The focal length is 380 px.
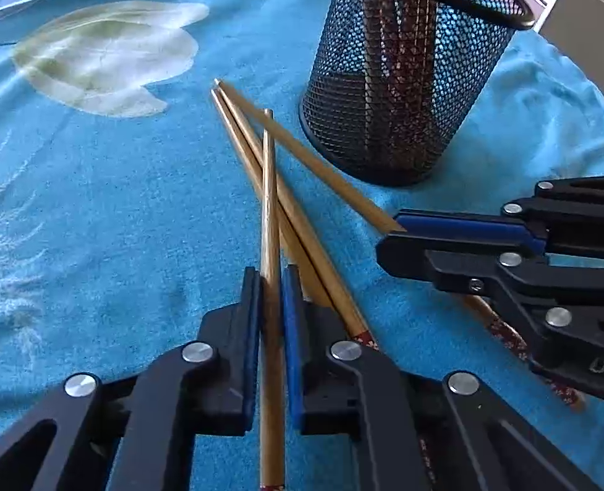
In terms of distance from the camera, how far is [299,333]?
0.09 metres

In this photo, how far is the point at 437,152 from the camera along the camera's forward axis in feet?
0.56

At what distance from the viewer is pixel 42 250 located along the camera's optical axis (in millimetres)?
122

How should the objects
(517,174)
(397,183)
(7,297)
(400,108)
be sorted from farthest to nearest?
(517,174)
(397,183)
(400,108)
(7,297)

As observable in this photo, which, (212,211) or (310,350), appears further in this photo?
(212,211)

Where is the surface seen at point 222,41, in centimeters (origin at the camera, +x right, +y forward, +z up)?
(-4.8, 20.7, 12.5)

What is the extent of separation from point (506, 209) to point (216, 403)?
117mm

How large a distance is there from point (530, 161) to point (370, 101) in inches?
5.72

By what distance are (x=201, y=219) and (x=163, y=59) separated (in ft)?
0.36

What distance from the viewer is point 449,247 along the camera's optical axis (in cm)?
12.3

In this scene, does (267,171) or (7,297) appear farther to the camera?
(267,171)

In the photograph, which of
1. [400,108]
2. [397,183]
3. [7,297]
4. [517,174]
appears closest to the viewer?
[7,297]

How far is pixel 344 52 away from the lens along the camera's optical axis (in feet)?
0.46

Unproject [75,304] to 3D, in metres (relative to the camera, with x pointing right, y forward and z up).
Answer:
(-0.079, 0.117, -0.024)

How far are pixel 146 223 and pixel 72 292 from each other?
0.04 meters

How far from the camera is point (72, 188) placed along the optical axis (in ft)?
0.45

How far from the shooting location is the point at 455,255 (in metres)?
0.12

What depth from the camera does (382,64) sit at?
13.1 centimetres

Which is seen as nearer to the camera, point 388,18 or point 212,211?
point 388,18

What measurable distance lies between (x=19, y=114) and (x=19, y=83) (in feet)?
0.09

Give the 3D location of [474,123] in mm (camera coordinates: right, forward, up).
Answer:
(115, 223, 75)

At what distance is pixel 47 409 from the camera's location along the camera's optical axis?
0.192 ft

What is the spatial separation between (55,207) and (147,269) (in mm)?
49
